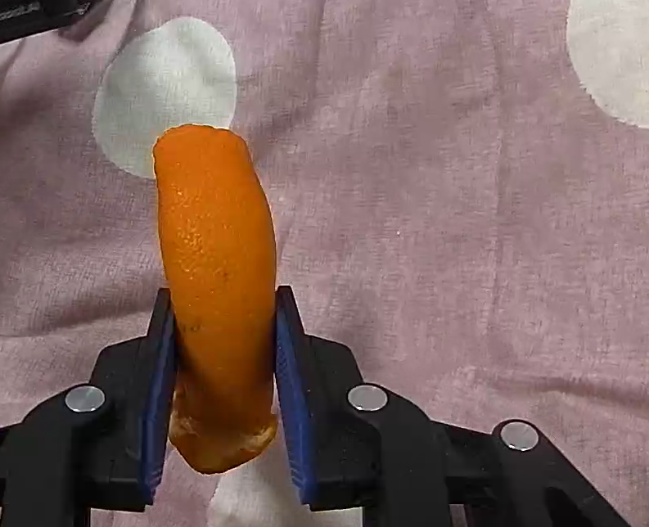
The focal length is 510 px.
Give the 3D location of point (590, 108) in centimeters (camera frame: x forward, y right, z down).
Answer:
(13.1, 8.2, -4.1)

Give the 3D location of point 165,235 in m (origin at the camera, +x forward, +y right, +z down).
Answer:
(0.111, -0.036, -0.006)

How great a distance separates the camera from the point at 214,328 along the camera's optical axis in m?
0.107

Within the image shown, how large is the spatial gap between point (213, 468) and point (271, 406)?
21 millimetres

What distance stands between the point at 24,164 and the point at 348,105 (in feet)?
0.490

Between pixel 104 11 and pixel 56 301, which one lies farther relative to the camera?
pixel 104 11

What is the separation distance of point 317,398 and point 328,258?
3.93 inches

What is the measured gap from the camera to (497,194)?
0.152 metres

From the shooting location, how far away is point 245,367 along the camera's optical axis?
0.364 feet

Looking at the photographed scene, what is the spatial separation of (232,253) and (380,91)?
3.74 inches

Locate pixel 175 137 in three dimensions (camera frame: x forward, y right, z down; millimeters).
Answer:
(119, -37, -31)

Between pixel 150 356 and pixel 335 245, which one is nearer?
pixel 150 356

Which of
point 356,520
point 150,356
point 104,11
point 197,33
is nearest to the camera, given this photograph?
point 150,356

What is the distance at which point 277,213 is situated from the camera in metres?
0.192

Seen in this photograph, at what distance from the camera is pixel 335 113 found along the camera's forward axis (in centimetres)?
18.1

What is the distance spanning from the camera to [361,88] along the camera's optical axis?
175 mm

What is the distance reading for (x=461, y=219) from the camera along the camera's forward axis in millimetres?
159

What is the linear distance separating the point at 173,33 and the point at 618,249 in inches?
7.46

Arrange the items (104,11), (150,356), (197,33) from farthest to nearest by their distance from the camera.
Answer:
(104,11) > (197,33) > (150,356)

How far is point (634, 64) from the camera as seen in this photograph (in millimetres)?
124

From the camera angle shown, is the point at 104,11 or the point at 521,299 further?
the point at 104,11

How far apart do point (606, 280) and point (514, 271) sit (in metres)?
0.030

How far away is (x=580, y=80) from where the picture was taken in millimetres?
132
